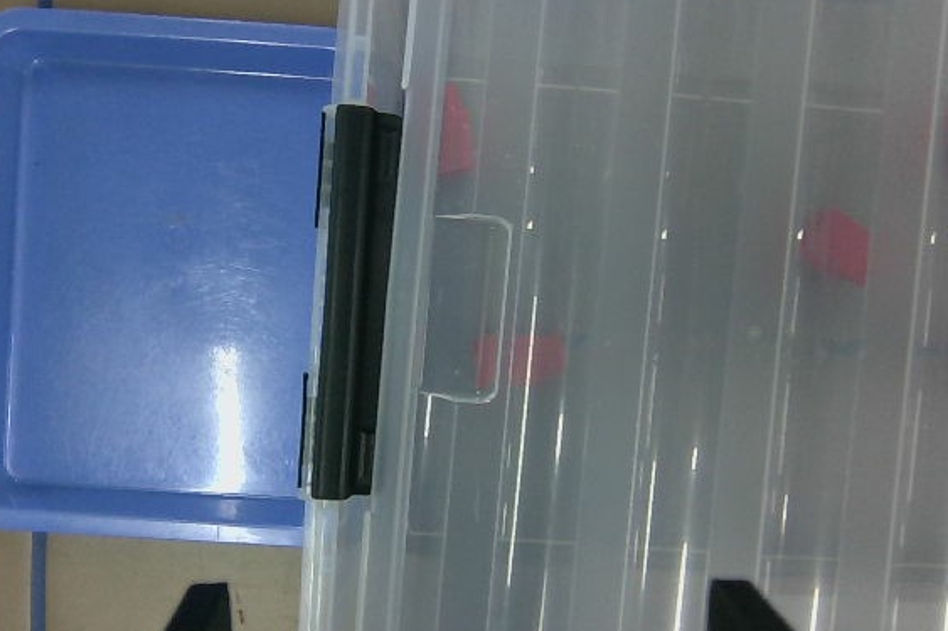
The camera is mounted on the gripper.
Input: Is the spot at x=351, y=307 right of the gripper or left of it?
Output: left
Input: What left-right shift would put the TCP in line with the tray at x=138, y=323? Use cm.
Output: 19.6 cm to the left
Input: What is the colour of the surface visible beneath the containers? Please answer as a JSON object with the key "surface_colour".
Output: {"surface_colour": "tan"}
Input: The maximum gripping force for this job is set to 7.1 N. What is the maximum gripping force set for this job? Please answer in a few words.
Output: 7.1 N
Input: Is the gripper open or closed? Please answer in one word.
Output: Open
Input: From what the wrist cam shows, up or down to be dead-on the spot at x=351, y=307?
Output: up
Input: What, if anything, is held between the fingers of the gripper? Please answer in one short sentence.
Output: The gripper does not appear to be holding anything.
